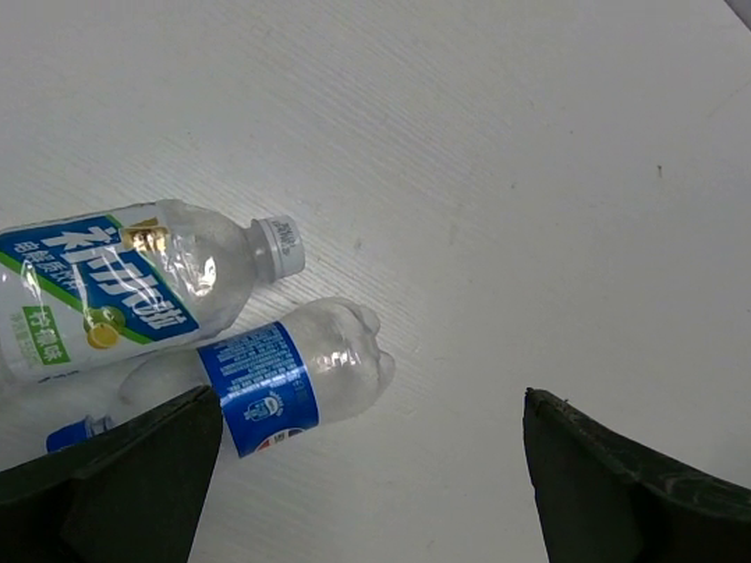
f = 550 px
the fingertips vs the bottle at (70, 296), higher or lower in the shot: Lower.
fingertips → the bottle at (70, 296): 5.4 in.
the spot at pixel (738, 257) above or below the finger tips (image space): Above.
